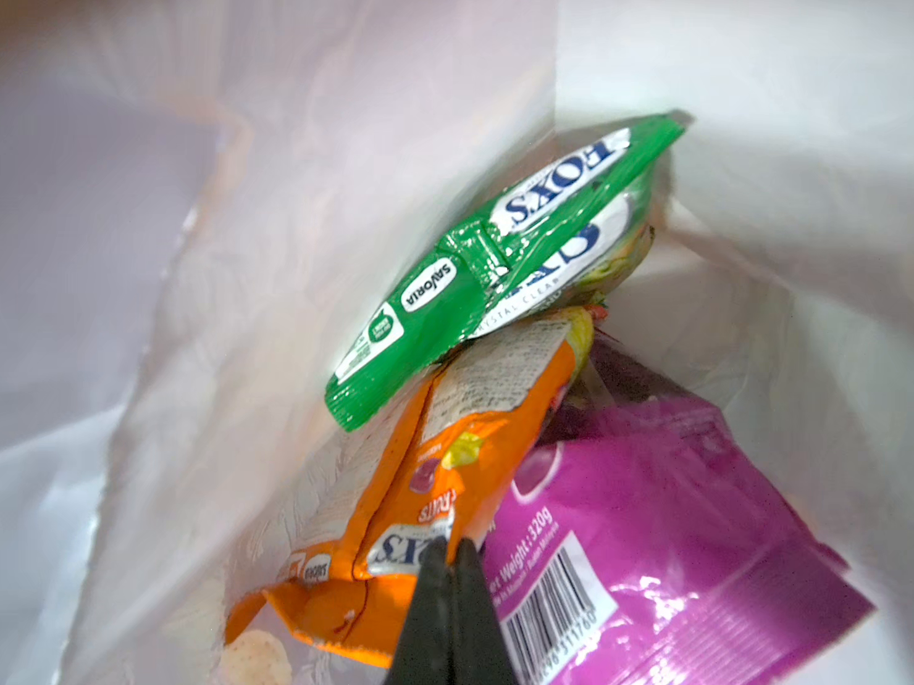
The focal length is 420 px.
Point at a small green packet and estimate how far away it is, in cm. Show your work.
Pixel: (508, 259)
Endpoints: (339, 362), (649, 180)
Span in the image = √((649 − 339)² + (362 − 180)²) = 359 px
True span ≈ 12.8 cm
Depth = focal length × true span ÷ span in the image = 420 × 12.8 ÷ 359 = 15.0 cm
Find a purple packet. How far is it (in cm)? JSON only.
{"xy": [615, 614], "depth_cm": 11.1}
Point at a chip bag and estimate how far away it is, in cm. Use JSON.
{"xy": [422, 483], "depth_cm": 12.6}
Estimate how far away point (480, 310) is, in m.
0.151
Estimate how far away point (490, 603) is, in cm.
7.4
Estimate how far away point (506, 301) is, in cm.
15.0
